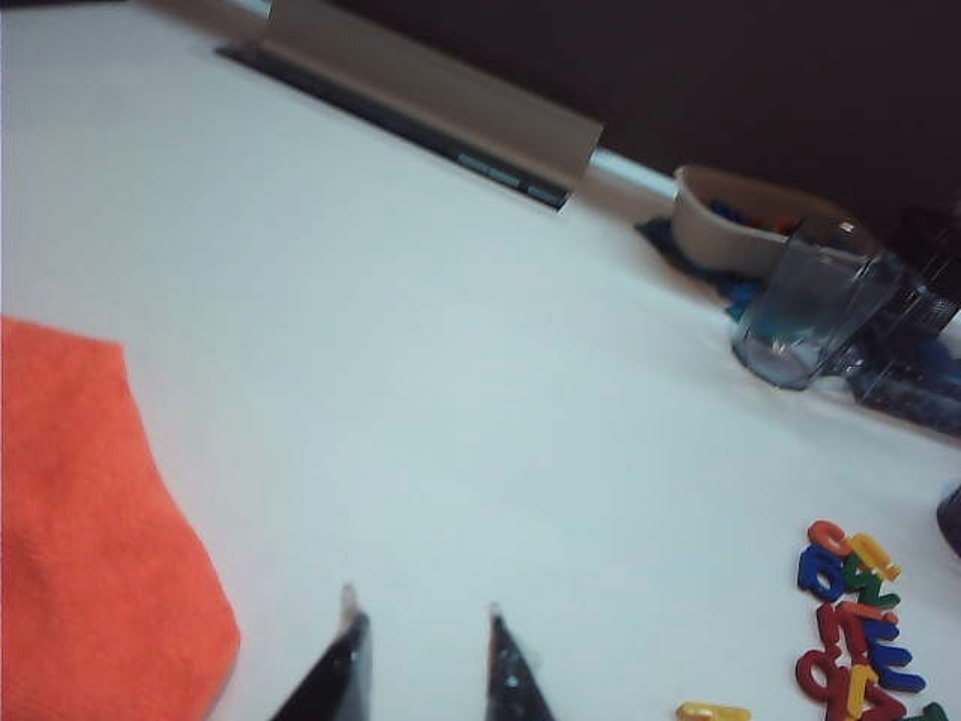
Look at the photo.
Left or right: which way must the jaws travel to line up with the orange cloth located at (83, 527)?
left
What forward distance along the tool axis separates the fingertips from the orange cloth?
8.6 cm
